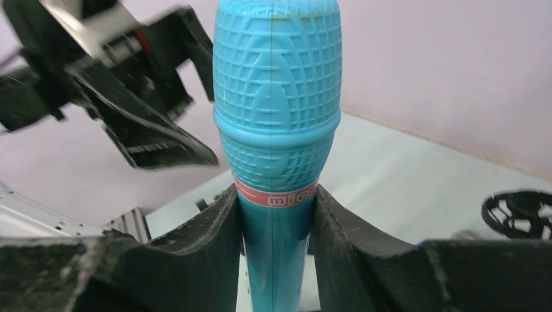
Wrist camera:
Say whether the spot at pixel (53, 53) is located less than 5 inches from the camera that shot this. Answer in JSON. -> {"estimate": false}
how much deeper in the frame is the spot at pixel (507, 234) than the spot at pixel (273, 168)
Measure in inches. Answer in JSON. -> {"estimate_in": 7.9}
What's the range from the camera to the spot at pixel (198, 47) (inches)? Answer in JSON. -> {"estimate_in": 11.0}
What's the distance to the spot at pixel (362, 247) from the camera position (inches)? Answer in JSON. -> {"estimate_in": 2.6}
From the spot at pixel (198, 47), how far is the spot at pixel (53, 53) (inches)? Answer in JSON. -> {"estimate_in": 5.5}
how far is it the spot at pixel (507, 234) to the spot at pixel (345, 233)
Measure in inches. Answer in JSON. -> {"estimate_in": 12.3}
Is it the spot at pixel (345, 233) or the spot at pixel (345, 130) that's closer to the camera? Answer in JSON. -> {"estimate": "spot at pixel (345, 233)"}
